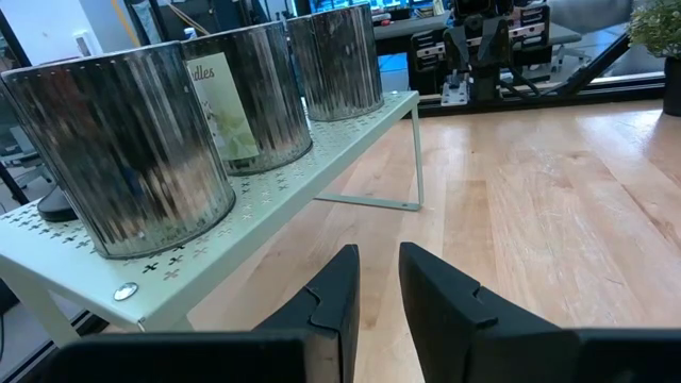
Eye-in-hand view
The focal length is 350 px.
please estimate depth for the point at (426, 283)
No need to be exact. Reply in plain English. Its depth is about 8 cm.
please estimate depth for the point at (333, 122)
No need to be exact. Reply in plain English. Its depth is about 30 cm.
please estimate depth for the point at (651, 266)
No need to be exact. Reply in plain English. Its depth is about 27 cm.
